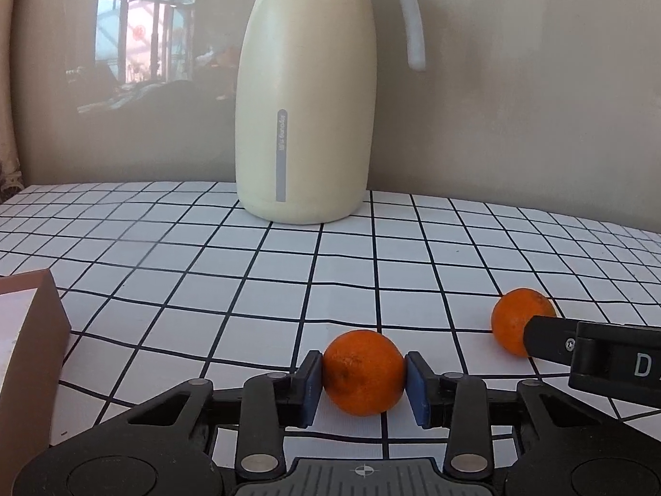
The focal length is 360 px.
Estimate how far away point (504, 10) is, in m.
0.316
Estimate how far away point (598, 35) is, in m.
0.315
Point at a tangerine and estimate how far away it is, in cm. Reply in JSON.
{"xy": [363, 367], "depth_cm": 13.4}
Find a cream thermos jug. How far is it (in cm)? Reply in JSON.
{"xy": [305, 106], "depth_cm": 25.9}
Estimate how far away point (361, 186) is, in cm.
33.7
